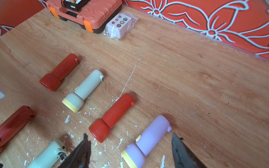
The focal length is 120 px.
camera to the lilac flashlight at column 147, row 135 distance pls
10.2 in
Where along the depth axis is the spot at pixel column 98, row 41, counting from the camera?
17.0 in
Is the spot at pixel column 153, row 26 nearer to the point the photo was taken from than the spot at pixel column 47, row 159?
No
